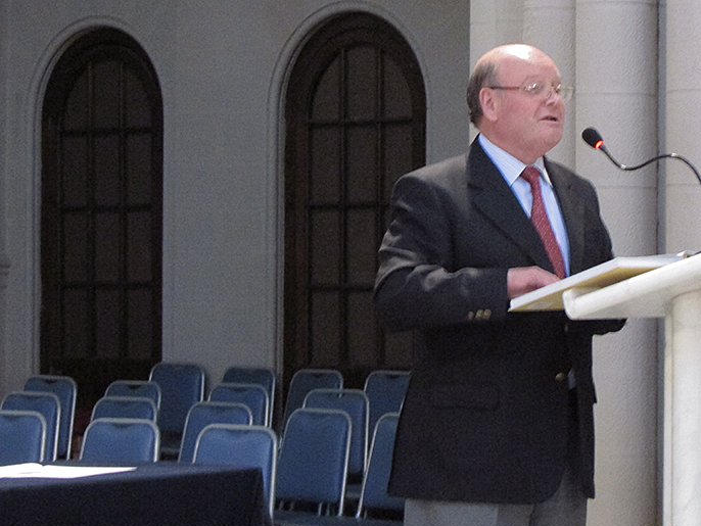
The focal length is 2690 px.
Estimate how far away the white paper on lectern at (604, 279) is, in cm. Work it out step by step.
Edge pixels: (509, 311), (683, 254)
True size ≈ 26.6 cm
Size in pixels = sqrt((683 - 509)^2 + (311 - 254)^2) = 183 px
Depth = focal length * true size / size in pixels = 2690 * 26.6 / 183 = 391.0 cm
